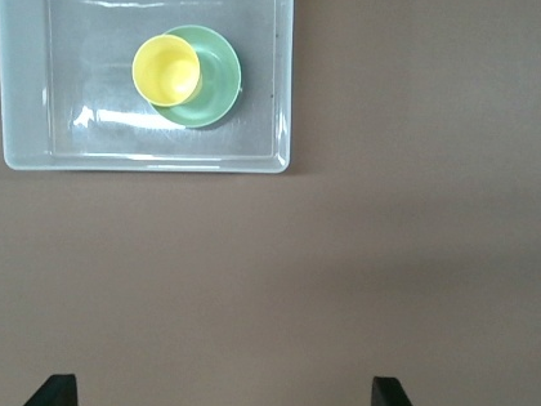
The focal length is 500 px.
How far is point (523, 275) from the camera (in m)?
0.670
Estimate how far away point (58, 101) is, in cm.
64.6
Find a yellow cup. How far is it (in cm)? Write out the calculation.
Location: (165, 63)
Endpoints: (166, 35), (166, 106)
Span in the image = 106 - 35 = 71 px
Actual span ~ 7.5 cm
Distance from the camera = focal length * actual span / span in the image = 500 * 7.5 / 71 = 52.8 cm
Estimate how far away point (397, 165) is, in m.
0.652
